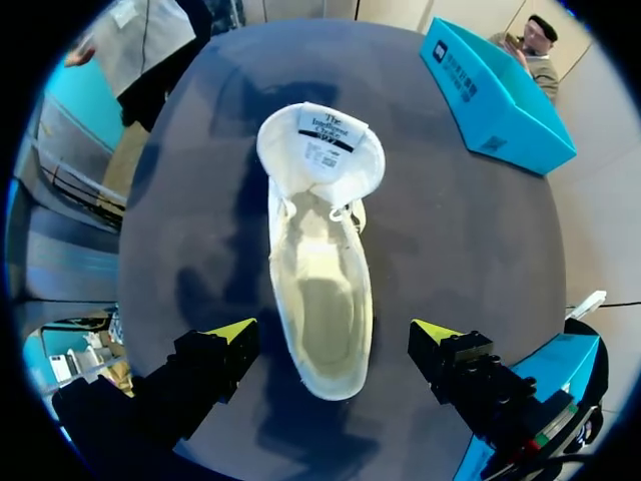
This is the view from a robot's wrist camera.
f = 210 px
**Determine whether the spot at 390,418 is located at a distance greater than 53 cm from the camera.**
No.

**the depth at the spot at 477,224?**
Approximately 27.6 cm.

**Tell me how far into the scene the spot at 266,205 sits, measured from the camera.**
Approximately 26.0 cm.

**Report the depth value at the spot at 239,229.**
Approximately 25.2 cm.

**How much distance separates the camera from the spot at 478,239?**
Approximately 27.1 cm.

**I'd like the distance from the camera to the spot at 218,182.**
Approximately 26.2 cm.

**How far is the spot at 262,172 to the spot at 477,224?**
Approximately 33.0 cm.

